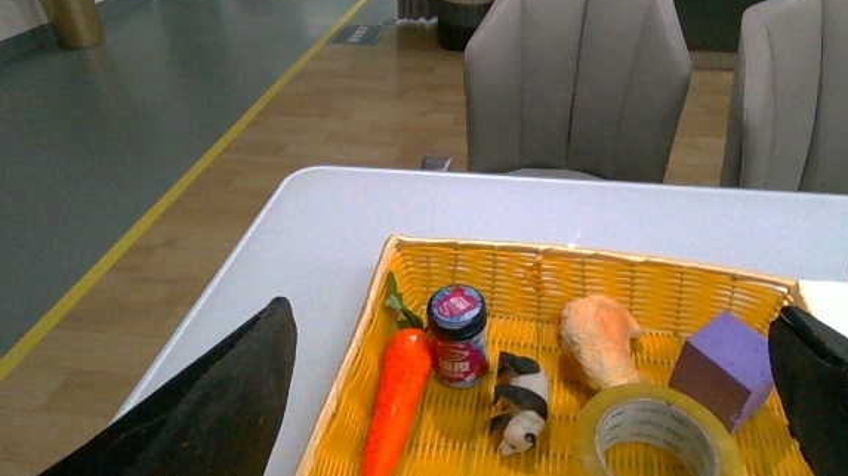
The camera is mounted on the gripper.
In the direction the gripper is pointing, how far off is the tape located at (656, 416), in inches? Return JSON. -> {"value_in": 8}
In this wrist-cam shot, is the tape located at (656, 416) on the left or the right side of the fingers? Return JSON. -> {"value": "right"}
